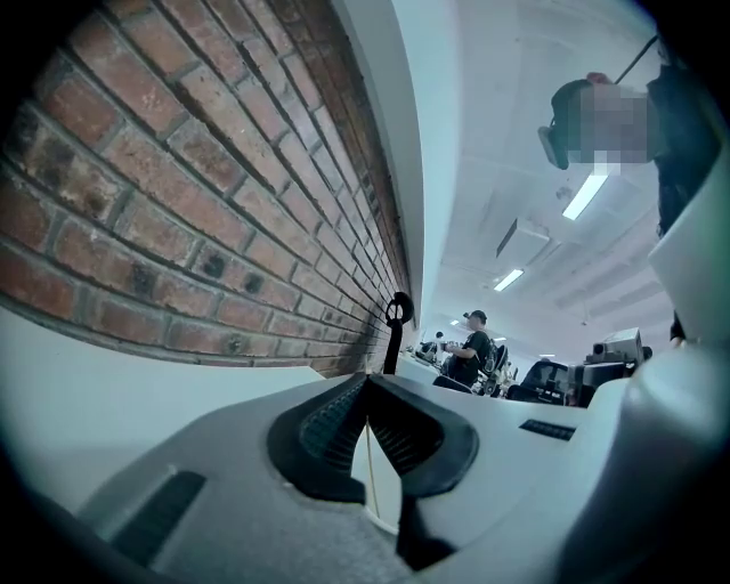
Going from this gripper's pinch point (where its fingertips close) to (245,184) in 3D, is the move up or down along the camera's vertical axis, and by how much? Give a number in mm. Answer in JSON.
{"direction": "up", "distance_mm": 210}

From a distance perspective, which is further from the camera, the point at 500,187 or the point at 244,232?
the point at 500,187

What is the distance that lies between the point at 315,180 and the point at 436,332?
218.56 inches

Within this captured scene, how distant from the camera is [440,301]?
512.6cm

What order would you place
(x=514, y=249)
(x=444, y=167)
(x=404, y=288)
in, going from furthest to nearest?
(x=514, y=249), (x=404, y=288), (x=444, y=167)

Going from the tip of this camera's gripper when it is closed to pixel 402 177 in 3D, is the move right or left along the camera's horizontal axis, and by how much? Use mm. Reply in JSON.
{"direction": "right", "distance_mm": 122}

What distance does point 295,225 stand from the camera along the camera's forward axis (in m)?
0.32

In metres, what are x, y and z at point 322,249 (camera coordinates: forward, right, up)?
(0.413, -0.105, 0.099)

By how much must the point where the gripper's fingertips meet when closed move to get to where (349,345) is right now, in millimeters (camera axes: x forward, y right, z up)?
(651, -78, -200)

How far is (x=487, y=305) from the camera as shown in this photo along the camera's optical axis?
14.850 feet

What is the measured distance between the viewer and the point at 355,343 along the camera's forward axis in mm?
821

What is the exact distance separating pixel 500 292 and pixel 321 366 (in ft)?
16.01

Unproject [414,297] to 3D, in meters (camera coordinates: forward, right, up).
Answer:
(1.923, 0.566, -0.089)

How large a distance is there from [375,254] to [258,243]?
51.5 centimetres

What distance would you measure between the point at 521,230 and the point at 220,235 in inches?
116.75

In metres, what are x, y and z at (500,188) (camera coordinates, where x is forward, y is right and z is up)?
(1.780, 1.823, 1.360)

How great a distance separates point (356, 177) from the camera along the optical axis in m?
0.43

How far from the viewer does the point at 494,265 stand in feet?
10.25

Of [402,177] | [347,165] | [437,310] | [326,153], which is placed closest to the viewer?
[326,153]

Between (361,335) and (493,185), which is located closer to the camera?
(361,335)

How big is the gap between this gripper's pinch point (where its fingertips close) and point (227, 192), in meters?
0.28

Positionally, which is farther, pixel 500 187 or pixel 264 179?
pixel 500 187

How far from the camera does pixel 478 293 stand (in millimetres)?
4365

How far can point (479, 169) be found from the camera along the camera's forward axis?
1.71 meters

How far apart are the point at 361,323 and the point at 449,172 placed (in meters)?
1.36

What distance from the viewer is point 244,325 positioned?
276 mm

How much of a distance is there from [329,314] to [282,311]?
19.2 centimetres
